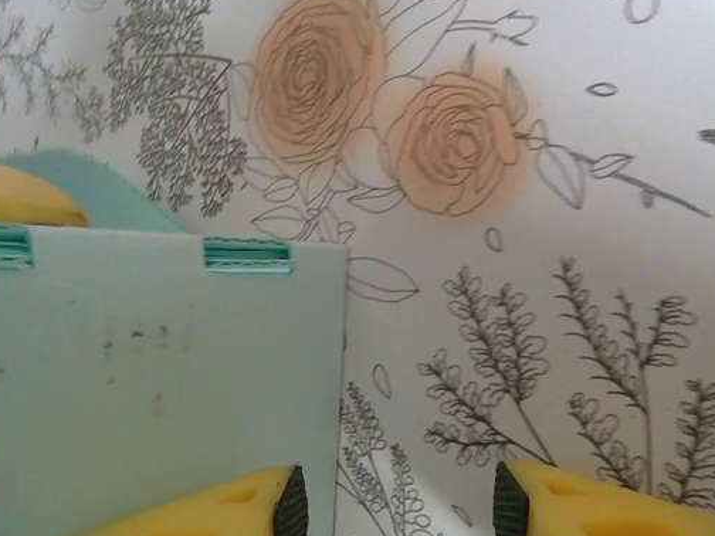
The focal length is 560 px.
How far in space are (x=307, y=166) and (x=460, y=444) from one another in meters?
0.068

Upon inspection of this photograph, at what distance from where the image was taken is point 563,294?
0.089 metres

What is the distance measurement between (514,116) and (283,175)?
57 millimetres

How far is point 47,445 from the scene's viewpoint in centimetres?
7.2

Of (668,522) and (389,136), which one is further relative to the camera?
(389,136)

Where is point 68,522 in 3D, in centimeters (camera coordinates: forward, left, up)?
(7.3, 3.7, -3.3)

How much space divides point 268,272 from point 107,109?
117 mm

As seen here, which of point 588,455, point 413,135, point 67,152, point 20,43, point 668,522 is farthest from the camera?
point 20,43

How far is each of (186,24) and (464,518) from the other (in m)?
0.143

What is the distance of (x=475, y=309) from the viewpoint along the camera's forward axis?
0.099 m

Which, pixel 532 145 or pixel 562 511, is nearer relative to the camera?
pixel 562 511

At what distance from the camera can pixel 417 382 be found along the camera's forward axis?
107 millimetres

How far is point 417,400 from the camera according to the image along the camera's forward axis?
0.106 metres

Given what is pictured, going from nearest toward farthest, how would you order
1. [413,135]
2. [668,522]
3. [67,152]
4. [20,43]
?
[668,522] → [413,135] → [67,152] → [20,43]

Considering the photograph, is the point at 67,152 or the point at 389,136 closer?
the point at 389,136

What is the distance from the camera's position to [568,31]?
90 mm

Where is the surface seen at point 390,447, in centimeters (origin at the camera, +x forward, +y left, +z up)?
(11.0, -0.7, -3.6)

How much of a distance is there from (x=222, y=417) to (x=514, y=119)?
71 mm

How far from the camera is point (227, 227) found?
5.64 inches

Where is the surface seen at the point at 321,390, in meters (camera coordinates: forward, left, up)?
(0.113, 0.007, -0.025)

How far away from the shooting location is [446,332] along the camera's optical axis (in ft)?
0.338

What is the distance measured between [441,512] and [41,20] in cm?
22.1

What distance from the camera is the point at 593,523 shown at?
0.067m
